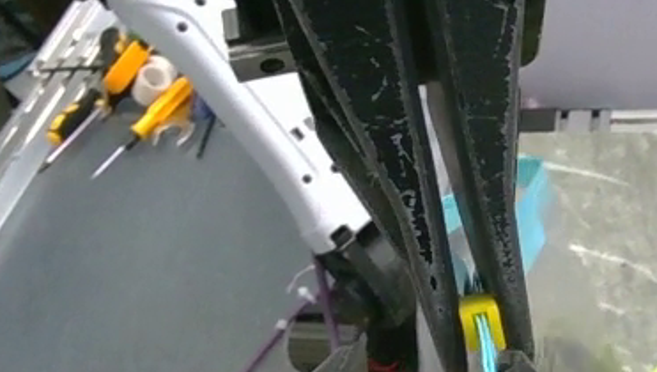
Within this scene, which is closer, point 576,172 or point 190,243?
point 576,172

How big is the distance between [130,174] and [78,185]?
56mm

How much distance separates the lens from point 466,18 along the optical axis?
0.139 meters

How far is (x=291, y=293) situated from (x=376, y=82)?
0.519 metres

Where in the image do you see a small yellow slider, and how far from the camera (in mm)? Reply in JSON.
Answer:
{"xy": [473, 309], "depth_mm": 153}

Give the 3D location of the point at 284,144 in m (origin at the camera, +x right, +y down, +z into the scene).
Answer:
(-0.024, -0.023, 0.466)

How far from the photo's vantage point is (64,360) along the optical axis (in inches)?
26.74

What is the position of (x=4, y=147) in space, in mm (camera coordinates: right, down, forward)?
(-353, -38, 931)

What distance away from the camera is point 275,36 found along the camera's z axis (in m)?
0.198

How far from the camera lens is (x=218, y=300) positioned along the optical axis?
26.39 inches

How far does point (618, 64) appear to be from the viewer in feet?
2.285

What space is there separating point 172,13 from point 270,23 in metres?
0.275

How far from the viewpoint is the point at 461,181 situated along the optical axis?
14.9 cm

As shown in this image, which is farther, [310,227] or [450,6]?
[310,227]

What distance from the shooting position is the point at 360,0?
5.46 inches

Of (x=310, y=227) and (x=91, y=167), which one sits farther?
(x=91, y=167)

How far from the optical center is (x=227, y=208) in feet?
2.454

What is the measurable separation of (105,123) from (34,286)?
0.711 feet
